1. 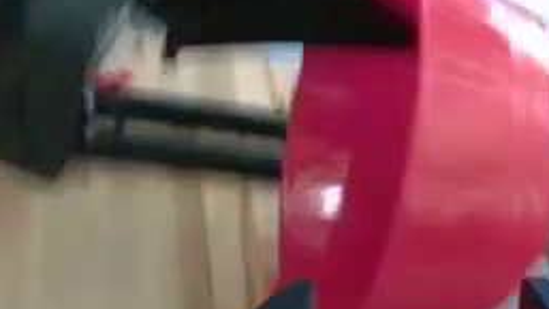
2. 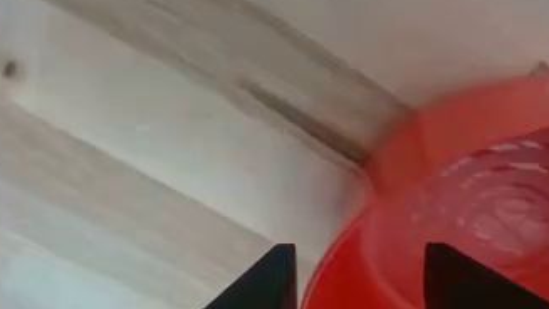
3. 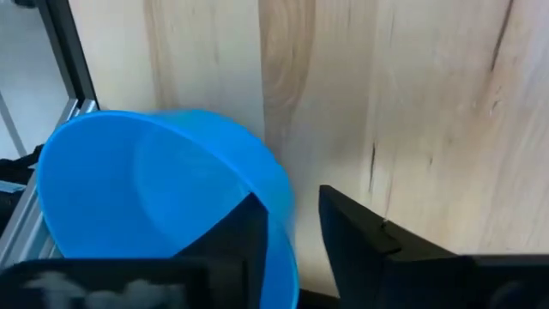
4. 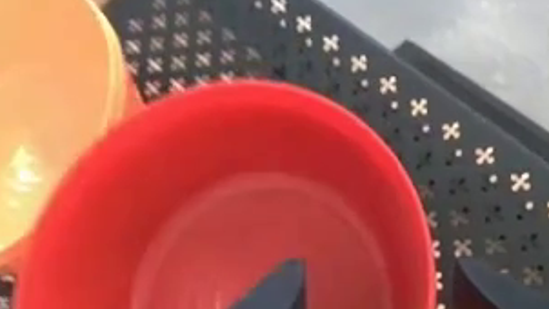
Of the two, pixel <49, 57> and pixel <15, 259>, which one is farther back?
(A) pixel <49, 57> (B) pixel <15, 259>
A

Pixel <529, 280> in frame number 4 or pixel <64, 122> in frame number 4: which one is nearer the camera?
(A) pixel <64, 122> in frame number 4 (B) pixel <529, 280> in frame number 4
B

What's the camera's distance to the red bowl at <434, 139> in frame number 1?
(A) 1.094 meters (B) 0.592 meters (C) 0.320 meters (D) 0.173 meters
D

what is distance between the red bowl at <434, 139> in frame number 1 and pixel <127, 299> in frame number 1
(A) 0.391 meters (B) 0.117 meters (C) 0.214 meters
A

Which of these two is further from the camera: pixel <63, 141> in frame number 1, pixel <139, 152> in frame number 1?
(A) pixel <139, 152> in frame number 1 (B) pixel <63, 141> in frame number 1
A

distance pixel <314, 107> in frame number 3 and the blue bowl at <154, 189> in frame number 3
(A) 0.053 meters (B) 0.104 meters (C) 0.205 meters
B

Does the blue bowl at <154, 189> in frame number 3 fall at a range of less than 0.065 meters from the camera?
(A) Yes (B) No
B

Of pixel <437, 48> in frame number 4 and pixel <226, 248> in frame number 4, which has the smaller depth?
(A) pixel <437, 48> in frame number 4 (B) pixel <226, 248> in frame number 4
B

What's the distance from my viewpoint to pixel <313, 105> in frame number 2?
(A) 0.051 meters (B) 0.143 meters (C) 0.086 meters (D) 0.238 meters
B

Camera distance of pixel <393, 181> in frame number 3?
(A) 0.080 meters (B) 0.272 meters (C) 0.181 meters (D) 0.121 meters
D

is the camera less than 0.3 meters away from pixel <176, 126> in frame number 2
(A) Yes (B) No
A

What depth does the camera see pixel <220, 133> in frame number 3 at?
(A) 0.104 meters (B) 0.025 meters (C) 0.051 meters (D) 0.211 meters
A

